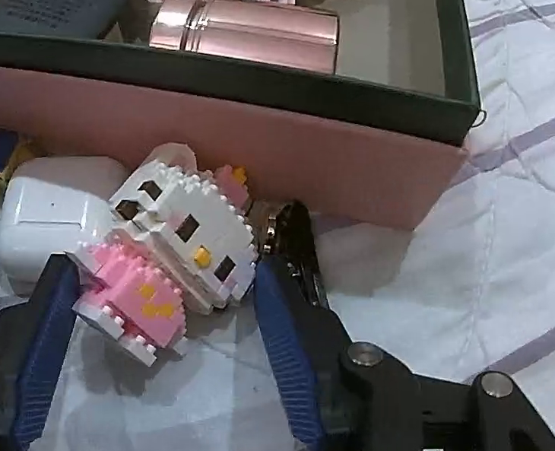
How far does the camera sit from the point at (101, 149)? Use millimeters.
Somewhere near 140 mm.
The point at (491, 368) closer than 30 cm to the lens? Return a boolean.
True
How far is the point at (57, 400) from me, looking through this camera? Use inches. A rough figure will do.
Around 5 in.
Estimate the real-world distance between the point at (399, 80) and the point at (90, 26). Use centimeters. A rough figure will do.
~11 cm
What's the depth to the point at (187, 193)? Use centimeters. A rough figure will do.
That's 11 cm.
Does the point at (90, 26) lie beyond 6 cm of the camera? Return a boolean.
True
